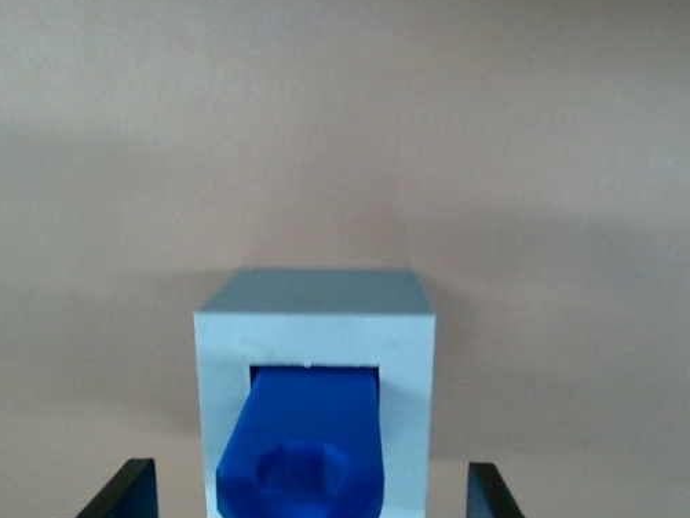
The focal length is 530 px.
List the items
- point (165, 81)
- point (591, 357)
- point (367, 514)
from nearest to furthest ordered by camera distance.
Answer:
point (367, 514)
point (165, 81)
point (591, 357)

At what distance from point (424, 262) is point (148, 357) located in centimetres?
15.6

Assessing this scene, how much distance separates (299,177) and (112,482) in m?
0.173

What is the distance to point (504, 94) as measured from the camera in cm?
25.6

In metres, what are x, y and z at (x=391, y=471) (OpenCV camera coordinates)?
(0.019, 0.086, 0.210)

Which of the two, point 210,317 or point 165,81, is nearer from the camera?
point 210,317

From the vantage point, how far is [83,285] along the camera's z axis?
0.908 feet

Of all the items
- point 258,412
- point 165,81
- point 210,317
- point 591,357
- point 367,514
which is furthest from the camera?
point 591,357

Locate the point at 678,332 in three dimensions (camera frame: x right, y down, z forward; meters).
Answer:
(0.180, 0.040, 0.280)

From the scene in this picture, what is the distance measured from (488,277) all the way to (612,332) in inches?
2.98

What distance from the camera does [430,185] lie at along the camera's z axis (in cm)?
26.5

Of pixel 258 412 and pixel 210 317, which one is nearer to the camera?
pixel 258 412

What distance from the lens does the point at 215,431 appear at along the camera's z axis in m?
0.205

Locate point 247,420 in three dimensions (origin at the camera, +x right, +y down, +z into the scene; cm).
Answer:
(-3.1, 5.1, 16.5)

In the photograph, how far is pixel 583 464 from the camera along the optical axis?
29.6 cm

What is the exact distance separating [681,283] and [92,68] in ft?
1.033

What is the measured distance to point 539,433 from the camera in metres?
0.292

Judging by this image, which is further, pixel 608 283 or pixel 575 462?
pixel 575 462

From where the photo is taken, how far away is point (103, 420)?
0.292 metres

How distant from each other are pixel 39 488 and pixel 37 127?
0.202 metres

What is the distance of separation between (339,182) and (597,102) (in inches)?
5.16

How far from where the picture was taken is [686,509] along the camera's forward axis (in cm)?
30.1

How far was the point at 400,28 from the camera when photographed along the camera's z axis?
9.89 inches
